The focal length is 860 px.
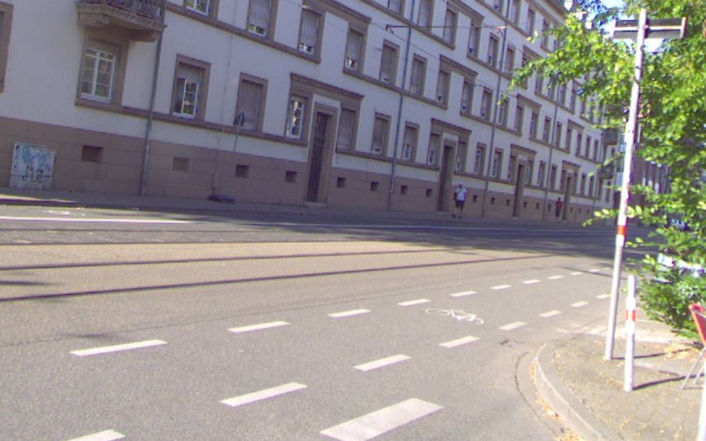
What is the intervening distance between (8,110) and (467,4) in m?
31.9

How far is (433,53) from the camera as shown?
43.7 meters

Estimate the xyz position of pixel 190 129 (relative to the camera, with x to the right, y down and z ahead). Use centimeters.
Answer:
(-516, -277, 2672)

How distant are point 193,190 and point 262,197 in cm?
423

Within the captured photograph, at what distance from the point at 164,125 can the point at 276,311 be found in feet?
56.7

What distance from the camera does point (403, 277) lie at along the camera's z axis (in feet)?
48.3

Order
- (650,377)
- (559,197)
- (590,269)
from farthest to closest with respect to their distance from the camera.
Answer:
(559,197)
(590,269)
(650,377)

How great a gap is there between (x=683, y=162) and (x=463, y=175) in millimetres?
39495

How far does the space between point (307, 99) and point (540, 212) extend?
3642 centimetres

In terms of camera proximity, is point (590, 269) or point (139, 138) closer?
point (590, 269)

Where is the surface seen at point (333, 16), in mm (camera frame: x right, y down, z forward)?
(-786, -7894, 34045)

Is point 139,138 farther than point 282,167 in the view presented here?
No

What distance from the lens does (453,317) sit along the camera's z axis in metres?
11.3

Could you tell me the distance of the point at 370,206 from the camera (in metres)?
39.3

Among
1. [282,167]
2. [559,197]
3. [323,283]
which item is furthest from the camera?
[559,197]

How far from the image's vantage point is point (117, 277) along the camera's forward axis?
9.98m

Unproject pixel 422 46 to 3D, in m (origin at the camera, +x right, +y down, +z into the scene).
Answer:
(3.39, -8.28, 42.45)

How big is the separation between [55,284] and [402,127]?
3327cm

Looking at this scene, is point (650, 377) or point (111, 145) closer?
point (650, 377)

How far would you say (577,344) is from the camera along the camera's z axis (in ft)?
32.4

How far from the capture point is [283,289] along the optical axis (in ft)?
36.4

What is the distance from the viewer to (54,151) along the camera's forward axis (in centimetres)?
2151

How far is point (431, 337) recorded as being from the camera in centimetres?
959
